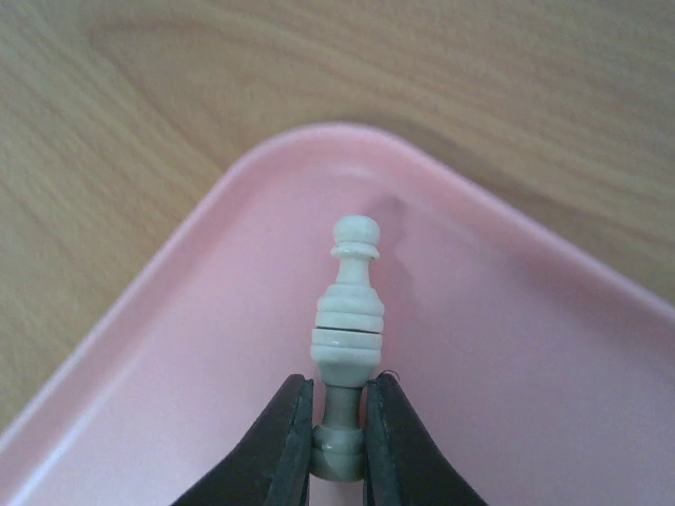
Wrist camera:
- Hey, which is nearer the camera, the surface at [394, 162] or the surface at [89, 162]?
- The surface at [394, 162]
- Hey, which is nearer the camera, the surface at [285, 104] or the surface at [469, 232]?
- The surface at [469, 232]
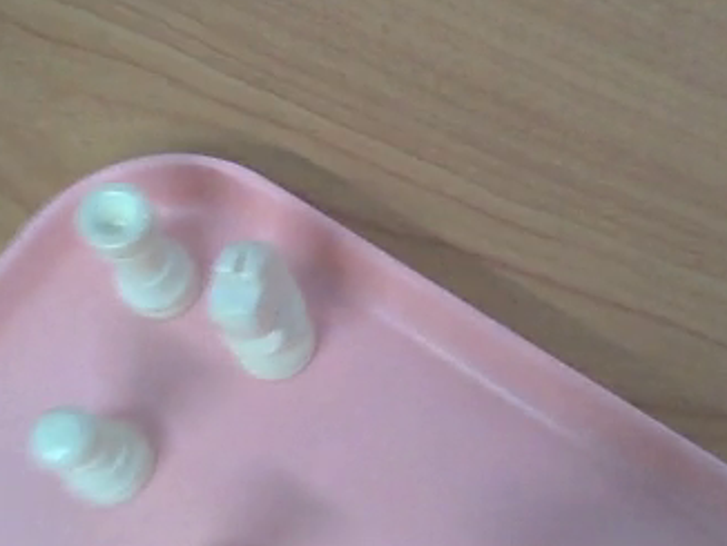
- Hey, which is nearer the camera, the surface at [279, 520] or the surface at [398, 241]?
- The surface at [279, 520]
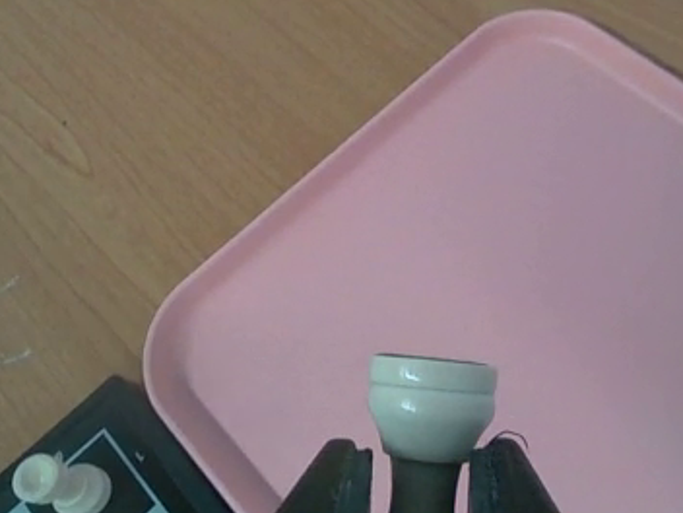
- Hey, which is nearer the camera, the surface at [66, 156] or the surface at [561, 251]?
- The surface at [561, 251]
